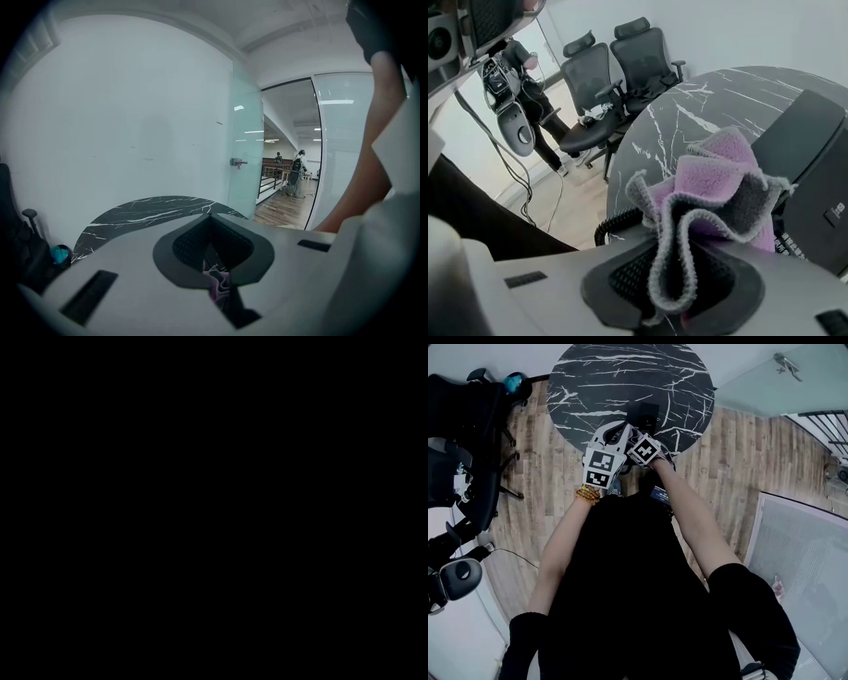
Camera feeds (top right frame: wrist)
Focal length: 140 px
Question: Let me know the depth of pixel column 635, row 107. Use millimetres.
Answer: 1061 millimetres

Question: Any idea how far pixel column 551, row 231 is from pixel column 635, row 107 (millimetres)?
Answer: 1383 millimetres

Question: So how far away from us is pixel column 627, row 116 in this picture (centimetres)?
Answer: 115.4 centimetres

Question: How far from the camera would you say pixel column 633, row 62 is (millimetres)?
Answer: 1181 millimetres

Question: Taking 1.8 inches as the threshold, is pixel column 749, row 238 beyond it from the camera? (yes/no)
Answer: yes

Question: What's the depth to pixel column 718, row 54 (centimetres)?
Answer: 66.4 centimetres

